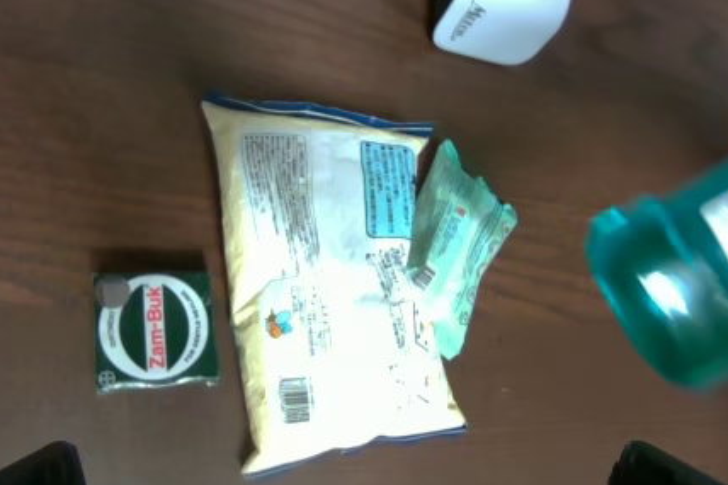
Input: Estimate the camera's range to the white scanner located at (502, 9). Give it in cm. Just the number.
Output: 38.0
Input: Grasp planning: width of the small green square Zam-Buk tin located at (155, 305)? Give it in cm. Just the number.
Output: 5.9
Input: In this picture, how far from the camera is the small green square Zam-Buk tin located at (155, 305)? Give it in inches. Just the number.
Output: 11.6
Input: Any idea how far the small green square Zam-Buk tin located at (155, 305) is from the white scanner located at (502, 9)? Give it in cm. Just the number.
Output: 30.3
